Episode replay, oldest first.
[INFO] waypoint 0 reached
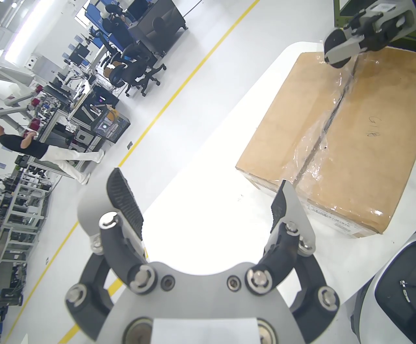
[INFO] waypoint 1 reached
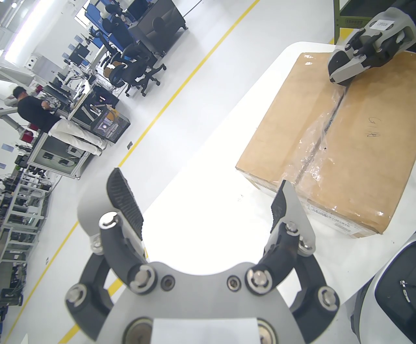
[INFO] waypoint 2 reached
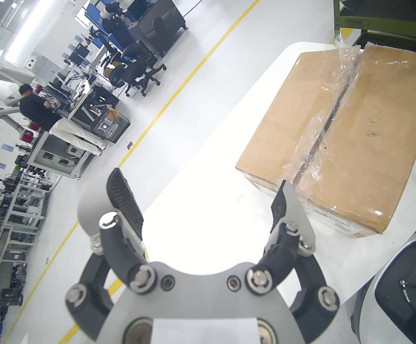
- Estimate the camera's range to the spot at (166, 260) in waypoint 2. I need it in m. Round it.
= 0.5
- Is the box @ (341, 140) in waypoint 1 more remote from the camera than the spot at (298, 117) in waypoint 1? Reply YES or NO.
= NO.
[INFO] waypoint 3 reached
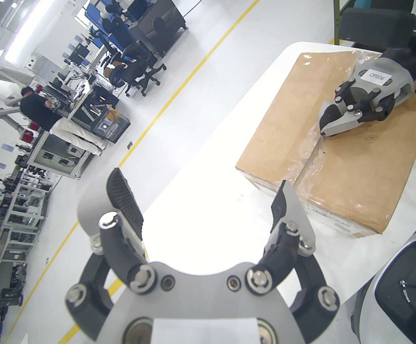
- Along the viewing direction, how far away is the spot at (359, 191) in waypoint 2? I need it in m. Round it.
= 0.2
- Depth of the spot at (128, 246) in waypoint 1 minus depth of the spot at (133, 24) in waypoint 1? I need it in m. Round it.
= -2.5
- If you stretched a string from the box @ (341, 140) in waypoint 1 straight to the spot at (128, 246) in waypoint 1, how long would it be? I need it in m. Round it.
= 0.3
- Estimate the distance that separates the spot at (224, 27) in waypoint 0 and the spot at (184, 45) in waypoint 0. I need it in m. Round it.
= 0.8
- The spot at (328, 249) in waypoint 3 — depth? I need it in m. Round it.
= 0.3
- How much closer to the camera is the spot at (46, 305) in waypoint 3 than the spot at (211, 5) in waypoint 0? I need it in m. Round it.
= 0.7
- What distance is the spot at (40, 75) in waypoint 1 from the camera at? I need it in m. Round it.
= 4.4
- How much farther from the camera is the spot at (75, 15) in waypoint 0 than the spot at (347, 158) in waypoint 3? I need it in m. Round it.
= 3.7
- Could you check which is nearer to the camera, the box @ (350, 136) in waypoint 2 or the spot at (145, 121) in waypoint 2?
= box @ (350, 136) in waypoint 2
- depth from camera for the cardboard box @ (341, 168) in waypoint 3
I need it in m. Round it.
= 0.2
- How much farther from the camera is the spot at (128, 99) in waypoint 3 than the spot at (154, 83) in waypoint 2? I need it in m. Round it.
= 0.4
